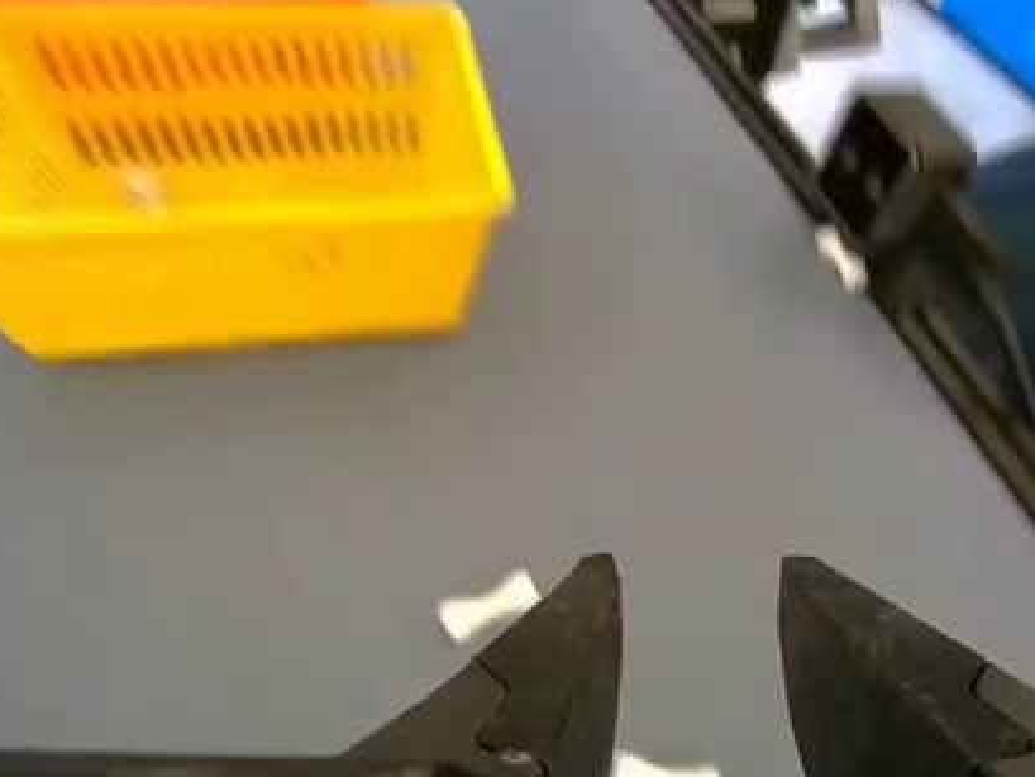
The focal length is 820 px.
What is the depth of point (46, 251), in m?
0.201
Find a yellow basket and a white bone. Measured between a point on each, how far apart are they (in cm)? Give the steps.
Yellow basket: pixel (183, 170), depth ~ 29.0 cm
White bone: pixel (471, 611), depth ~ 20.3 cm
Offset in the image plane ~ 18.2 cm
Depth offset = 29.0 - 20.3 = 8.7 cm
Total distance = sqrt(offset in the image plane**2 + depth offset**2) = sqrt(18.2**2 + 8.7**2) = 20.2 cm
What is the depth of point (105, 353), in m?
0.239
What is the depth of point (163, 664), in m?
0.189
